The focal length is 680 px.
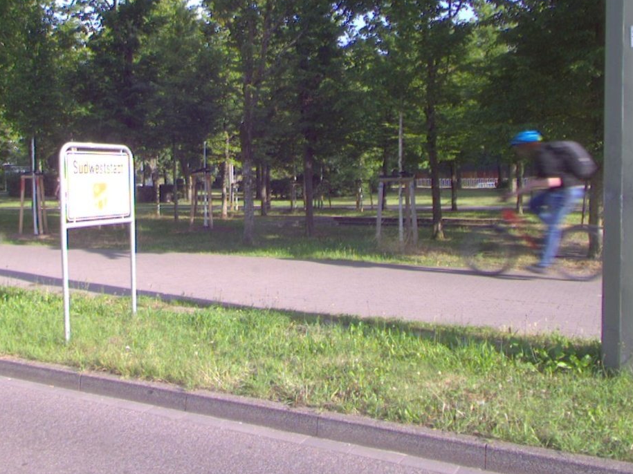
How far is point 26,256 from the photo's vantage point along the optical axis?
1151 centimetres

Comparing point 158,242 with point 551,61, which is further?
point 158,242

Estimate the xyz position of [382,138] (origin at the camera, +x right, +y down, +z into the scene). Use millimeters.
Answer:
(2487, -3734, 27187)

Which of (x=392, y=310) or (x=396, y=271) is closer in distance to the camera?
(x=392, y=310)

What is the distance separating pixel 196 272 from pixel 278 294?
1.95 metres

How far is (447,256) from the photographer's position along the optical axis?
11.5 metres

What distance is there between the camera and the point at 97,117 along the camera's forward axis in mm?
12706

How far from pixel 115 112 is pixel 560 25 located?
8.23 metres

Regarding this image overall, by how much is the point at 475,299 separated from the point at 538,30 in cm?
413

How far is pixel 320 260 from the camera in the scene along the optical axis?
10.8 metres

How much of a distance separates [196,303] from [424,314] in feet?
7.86

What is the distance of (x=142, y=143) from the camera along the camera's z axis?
47.7 ft

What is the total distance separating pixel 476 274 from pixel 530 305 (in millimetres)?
1857

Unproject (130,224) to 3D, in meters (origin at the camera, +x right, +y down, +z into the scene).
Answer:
(-1.85, -0.12, 6.56)

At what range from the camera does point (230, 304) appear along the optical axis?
7470mm

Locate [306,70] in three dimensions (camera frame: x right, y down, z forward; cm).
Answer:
(-27, -385, 1623)

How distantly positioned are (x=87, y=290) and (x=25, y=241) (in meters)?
6.80

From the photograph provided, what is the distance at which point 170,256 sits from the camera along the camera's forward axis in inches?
450

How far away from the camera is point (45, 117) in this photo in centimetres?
1552

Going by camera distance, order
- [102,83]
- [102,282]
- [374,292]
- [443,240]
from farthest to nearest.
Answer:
[443,240] > [102,83] > [102,282] > [374,292]

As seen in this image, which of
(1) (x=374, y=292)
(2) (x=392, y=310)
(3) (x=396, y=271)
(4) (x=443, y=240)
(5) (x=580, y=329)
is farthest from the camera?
(4) (x=443, y=240)

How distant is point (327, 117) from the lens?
15785 mm
